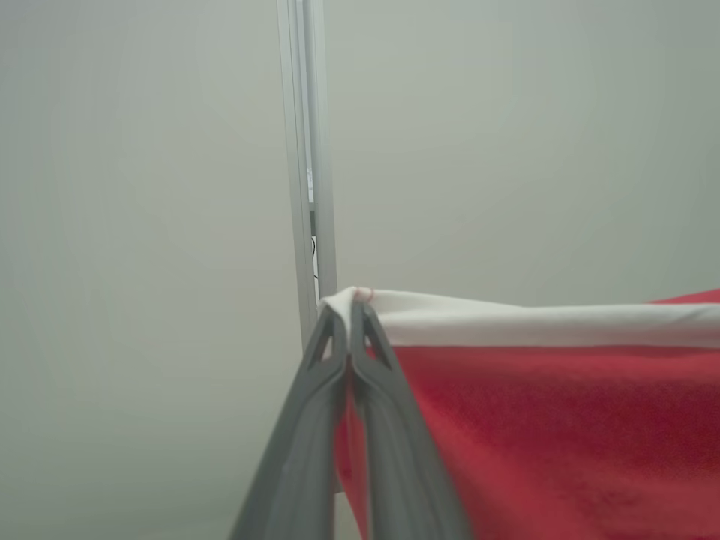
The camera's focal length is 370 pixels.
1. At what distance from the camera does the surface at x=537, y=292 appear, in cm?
85.7
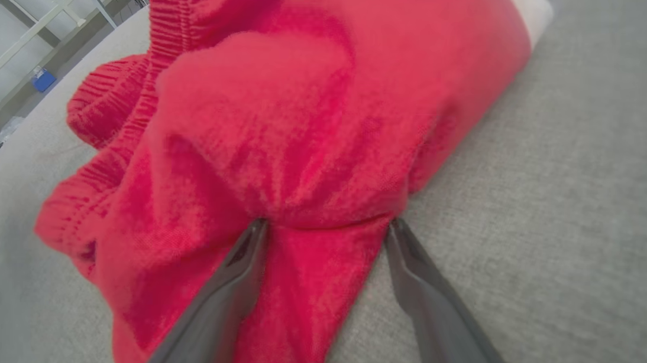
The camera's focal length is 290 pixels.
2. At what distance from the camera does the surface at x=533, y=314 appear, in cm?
7.2
